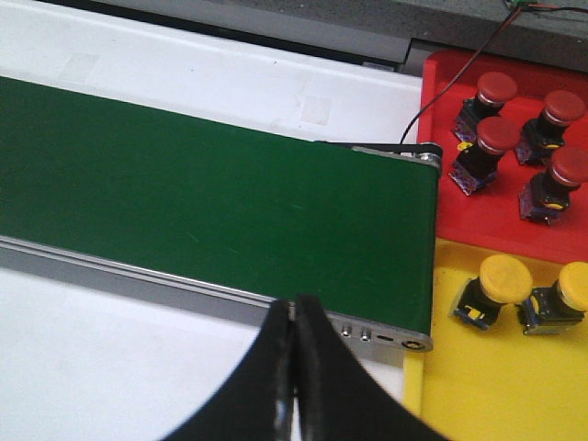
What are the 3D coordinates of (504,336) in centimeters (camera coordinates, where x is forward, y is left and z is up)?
(38.3, -17.9, -10.6)

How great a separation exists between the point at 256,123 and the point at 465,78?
0.251 m

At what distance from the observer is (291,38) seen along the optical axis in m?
0.555

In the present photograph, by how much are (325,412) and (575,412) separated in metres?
0.381

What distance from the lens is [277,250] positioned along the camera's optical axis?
1.117ft

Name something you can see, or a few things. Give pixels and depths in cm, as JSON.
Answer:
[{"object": "red tray", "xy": [501, 197], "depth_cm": 45.8}, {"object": "yellow tray", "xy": [514, 376], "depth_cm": 36.6}]

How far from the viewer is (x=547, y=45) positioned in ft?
1.547

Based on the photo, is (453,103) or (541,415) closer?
(541,415)

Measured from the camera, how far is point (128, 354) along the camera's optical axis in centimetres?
36.1

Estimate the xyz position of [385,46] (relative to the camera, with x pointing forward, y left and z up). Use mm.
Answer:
(534, -111, 192)

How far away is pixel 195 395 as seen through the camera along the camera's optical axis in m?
0.348

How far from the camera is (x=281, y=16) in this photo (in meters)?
0.529

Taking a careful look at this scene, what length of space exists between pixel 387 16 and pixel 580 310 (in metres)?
0.336

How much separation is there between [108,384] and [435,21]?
45.9cm

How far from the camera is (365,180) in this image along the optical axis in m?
0.378

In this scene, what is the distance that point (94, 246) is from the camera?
0.332 meters

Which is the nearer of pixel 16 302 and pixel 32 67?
pixel 16 302

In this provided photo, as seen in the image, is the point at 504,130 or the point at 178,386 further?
the point at 504,130
